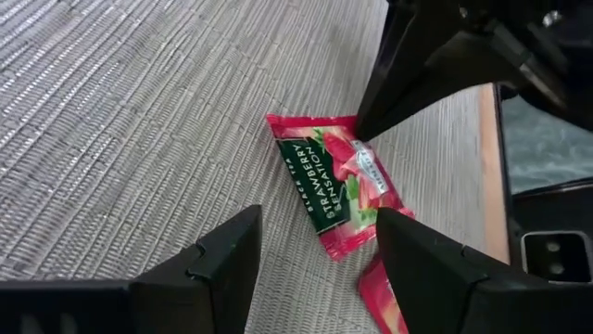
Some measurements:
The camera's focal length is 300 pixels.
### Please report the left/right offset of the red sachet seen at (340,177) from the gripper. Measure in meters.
0.011 m to the right.

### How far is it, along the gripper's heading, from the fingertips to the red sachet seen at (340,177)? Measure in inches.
1.7 in.

